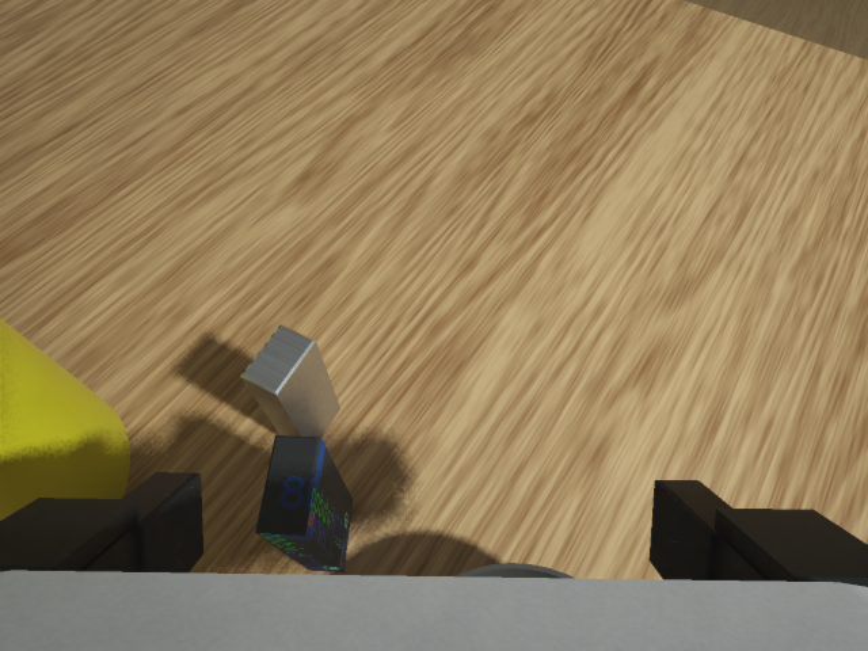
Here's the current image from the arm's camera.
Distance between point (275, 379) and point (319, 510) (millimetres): 47 mm
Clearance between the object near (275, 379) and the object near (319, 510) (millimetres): 20 mm
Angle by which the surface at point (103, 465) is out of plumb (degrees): 0 degrees
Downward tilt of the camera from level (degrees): 59 degrees
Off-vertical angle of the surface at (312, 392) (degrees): 0 degrees
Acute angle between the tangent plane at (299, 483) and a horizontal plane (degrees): 0 degrees
